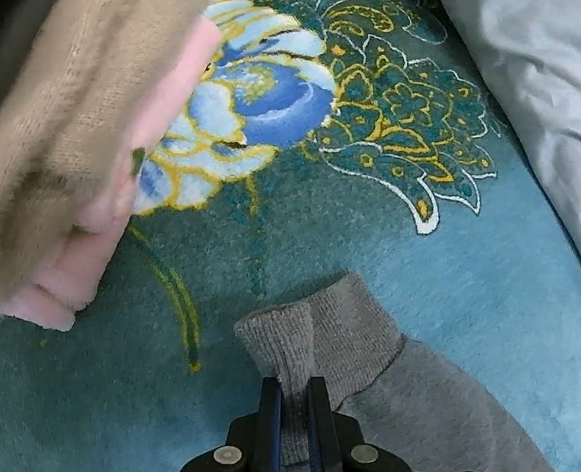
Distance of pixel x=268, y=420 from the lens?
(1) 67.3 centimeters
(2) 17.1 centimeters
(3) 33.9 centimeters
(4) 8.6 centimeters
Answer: 4
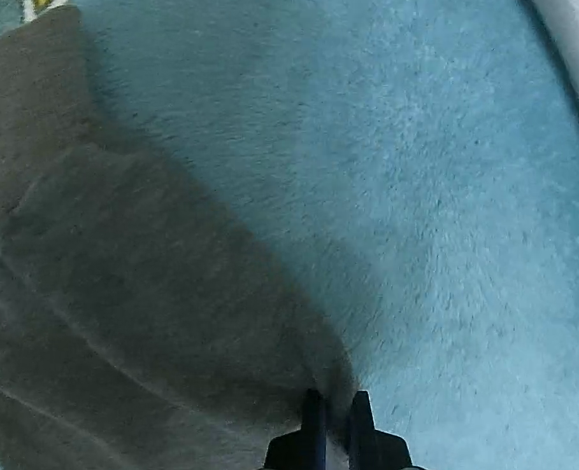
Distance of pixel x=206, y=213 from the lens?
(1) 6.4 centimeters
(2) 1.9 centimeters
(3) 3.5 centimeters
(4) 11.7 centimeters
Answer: 4
